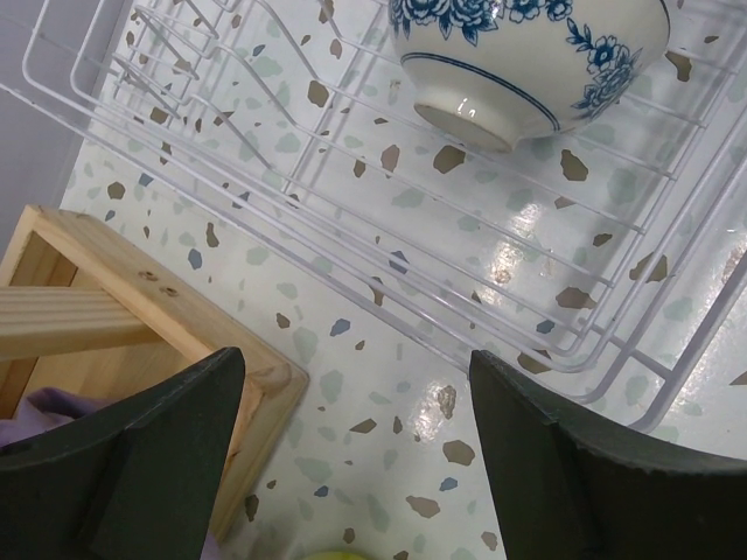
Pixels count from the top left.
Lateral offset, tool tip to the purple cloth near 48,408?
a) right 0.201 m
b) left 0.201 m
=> b
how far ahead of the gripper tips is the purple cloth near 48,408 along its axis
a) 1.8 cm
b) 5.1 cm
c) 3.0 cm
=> b
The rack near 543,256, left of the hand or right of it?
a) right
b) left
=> a
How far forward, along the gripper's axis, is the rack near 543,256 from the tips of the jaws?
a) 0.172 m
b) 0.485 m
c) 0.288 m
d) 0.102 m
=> d
